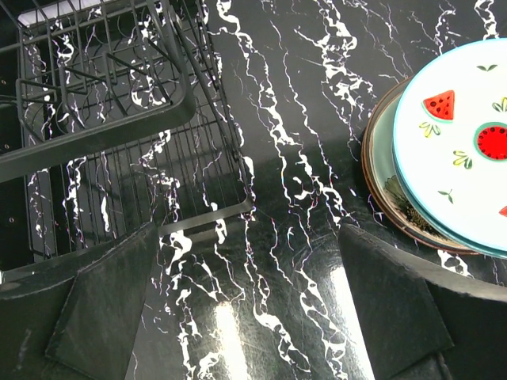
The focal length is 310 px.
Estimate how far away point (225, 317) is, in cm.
35.4
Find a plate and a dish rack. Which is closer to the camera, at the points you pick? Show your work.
Plate: pixel (449, 134), depth ≈ 29.4 cm
Dish rack: pixel (123, 81), depth ≈ 45.3 cm
Depths: 29.4 < 45.3
Closer: plate
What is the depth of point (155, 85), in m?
0.434
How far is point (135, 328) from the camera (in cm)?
12.2
